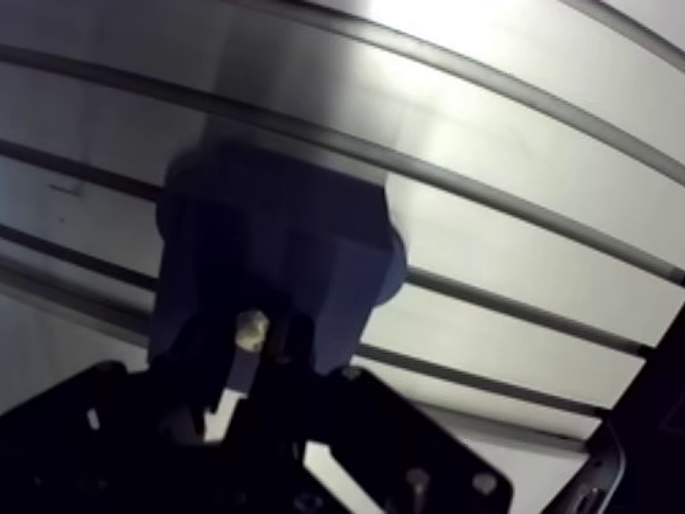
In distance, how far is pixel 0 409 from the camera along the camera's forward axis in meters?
0.300

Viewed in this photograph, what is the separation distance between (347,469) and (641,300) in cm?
20.7

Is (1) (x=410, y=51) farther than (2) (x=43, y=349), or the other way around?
(2) (x=43, y=349)

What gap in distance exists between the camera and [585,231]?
24.2 centimetres

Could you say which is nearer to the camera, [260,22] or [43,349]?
[260,22]

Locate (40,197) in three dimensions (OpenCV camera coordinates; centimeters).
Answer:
(-15.7, -3.2, 24.0)

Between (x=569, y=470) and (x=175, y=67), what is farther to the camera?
(x=569, y=470)

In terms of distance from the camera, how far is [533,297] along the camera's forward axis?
0.253m

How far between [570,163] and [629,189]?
0.036 meters

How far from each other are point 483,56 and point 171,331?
165 millimetres

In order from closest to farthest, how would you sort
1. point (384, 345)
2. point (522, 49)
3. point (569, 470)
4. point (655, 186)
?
1. point (522, 49)
2. point (655, 186)
3. point (384, 345)
4. point (569, 470)

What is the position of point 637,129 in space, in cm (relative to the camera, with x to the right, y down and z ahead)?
(13.7, -6.0, 21.1)

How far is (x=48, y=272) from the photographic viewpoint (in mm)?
262

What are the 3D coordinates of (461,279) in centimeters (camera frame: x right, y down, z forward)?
(5.8, 1.1, 25.0)

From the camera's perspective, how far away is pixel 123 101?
0.217 metres

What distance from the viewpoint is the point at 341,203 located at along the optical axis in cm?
19.4

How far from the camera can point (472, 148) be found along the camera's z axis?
0.221m

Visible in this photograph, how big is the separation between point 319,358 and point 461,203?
0.326 feet

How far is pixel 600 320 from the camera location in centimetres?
25.8

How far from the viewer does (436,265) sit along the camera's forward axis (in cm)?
24.8

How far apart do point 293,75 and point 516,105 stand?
9.6 centimetres

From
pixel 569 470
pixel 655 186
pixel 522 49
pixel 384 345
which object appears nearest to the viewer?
pixel 522 49
